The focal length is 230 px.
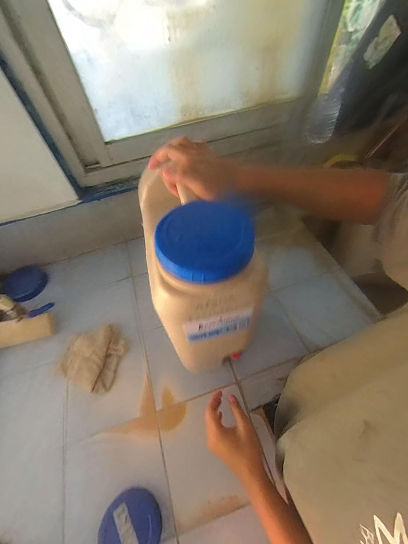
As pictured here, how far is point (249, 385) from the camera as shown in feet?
1.85

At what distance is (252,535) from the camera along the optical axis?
1.369 feet

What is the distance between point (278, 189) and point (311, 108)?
1.791ft

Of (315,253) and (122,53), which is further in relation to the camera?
(315,253)

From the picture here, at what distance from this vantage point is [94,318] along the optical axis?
68.0 centimetres

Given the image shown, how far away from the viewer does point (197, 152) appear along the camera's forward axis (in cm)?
35.3

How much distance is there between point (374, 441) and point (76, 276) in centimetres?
80.8

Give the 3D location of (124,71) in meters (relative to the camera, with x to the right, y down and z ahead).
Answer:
(-0.192, -0.483, 0.564)

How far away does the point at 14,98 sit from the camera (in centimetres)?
48.1

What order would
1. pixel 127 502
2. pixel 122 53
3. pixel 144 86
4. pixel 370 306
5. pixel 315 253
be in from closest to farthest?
pixel 127 502, pixel 122 53, pixel 144 86, pixel 370 306, pixel 315 253

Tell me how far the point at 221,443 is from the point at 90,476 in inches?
11.50

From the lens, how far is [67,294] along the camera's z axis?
2.363ft

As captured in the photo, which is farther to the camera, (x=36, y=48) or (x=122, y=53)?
(x=122, y=53)

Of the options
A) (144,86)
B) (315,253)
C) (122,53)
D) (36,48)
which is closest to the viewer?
(36,48)

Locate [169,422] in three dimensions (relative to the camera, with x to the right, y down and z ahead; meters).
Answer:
(-0.076, 0.334, 0.519)

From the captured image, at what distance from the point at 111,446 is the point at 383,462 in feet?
1.62

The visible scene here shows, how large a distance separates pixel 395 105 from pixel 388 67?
0.12 meters

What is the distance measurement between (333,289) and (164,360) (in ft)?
1.75

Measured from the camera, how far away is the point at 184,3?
1.651 ft

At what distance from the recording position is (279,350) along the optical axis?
0.61 m

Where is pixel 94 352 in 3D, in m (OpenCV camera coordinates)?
(-0.278, 0.204, 0.597)

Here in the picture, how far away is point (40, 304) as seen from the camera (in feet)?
2.28

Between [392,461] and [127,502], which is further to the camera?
[127,502]
